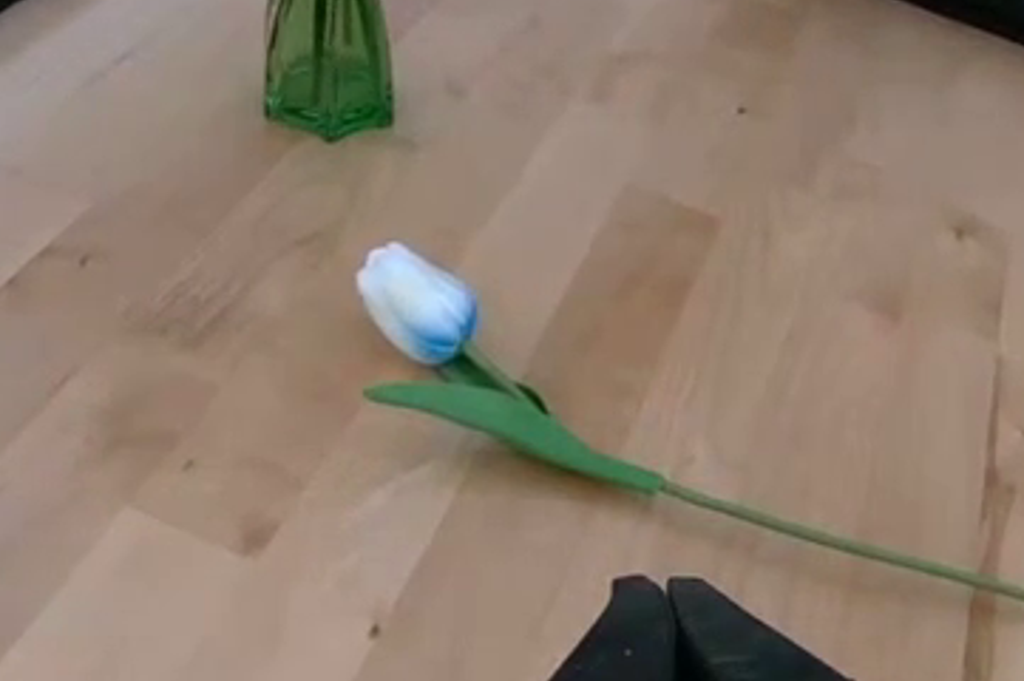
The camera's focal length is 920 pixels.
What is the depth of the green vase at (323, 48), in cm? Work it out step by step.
Actual size ≈ 5.1 cm
Endpoints: (268, 48), (387, 48)
Size in pixels = 387 − 268 = 119 px
Depth = focal length × actual size / size in pixels = 920 × 5.1 / 119 = 39.4 cm
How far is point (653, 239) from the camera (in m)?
0.419
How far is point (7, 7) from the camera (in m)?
0.429
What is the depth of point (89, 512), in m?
0.294
